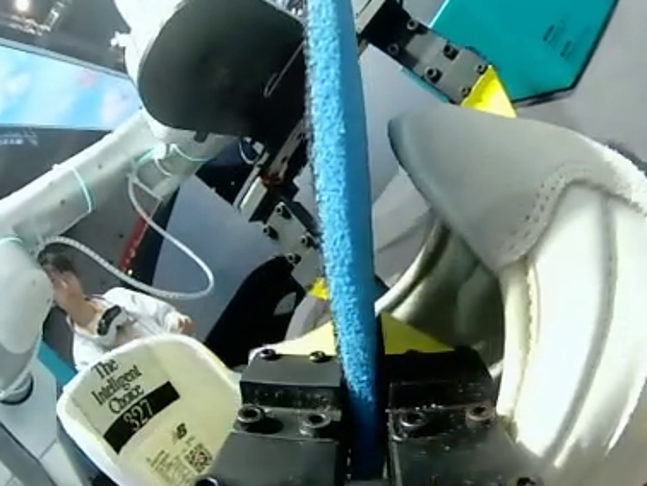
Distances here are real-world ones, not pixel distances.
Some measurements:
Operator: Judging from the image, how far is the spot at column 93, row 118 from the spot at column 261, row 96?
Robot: I get 252.4in.
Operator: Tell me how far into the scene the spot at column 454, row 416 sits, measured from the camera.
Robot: 2.8in, roughly.
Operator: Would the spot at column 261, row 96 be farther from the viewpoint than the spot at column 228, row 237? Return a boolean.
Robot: False
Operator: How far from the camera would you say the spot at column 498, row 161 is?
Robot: Depth: 3.2in.
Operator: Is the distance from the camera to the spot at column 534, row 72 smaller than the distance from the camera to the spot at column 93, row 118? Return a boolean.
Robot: True
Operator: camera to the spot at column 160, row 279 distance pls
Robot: I'd say 109.4in.
